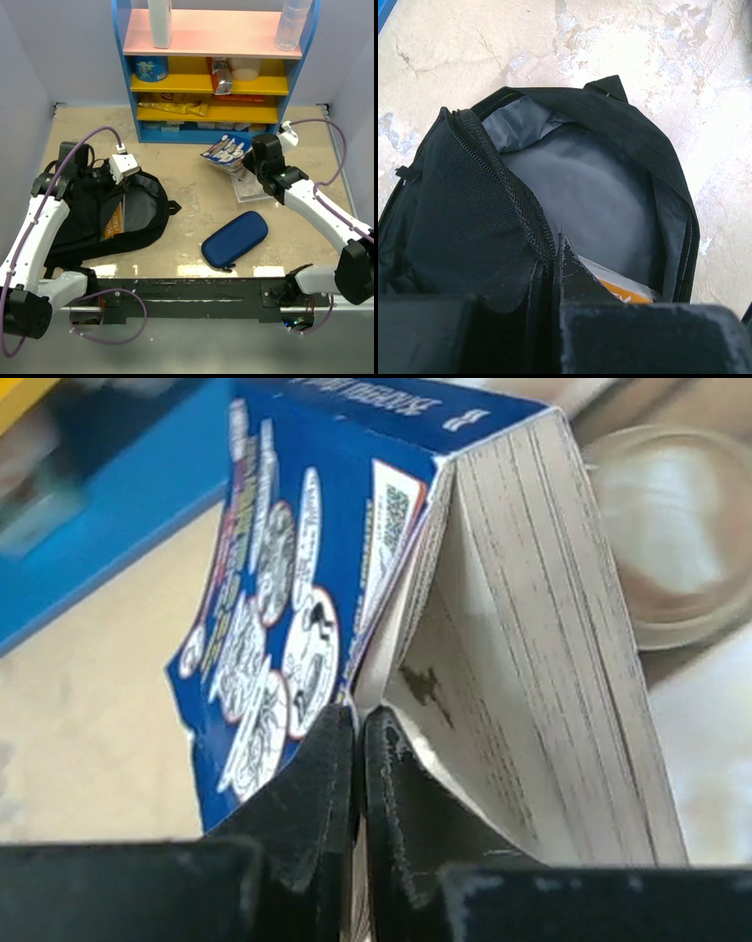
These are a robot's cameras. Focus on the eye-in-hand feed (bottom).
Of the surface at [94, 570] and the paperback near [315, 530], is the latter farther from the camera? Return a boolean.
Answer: false
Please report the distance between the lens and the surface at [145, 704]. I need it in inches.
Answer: The camera is 17 in from the surface at [145, 704].
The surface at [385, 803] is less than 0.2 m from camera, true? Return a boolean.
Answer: true
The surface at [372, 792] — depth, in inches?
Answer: About 4 in.
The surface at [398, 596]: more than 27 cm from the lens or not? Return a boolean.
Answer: false
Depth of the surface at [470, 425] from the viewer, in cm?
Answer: I'd say 14 cm.
